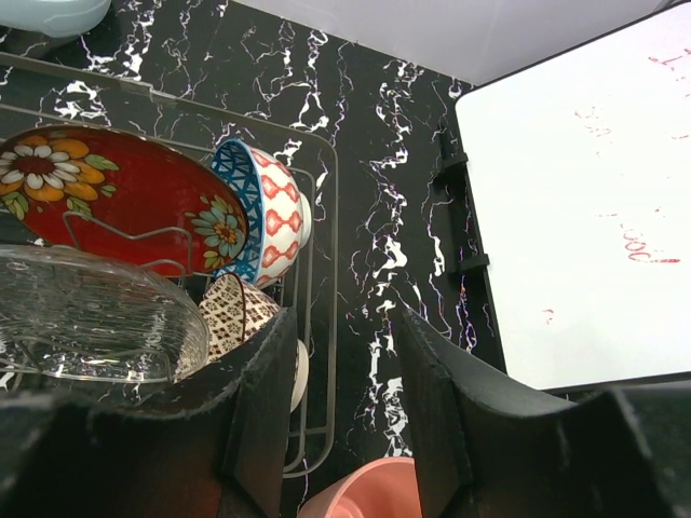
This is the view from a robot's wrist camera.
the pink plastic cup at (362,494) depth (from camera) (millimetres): 243
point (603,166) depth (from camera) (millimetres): 436
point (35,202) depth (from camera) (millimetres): 279
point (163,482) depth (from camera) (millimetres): 53
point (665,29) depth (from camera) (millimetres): 470
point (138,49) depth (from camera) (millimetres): 478
